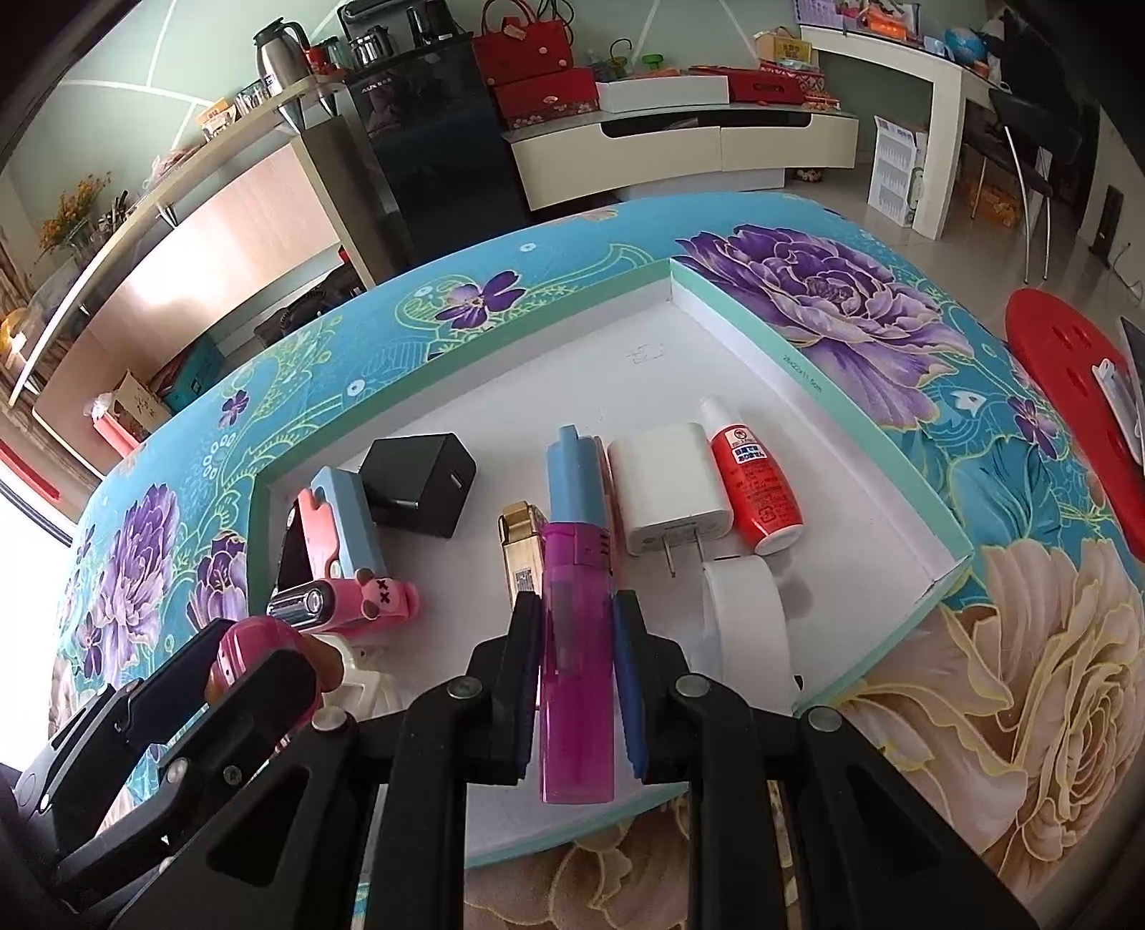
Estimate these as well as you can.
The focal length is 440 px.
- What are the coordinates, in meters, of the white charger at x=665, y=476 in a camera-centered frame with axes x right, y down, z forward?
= (0.036, -0.006, 0.162)
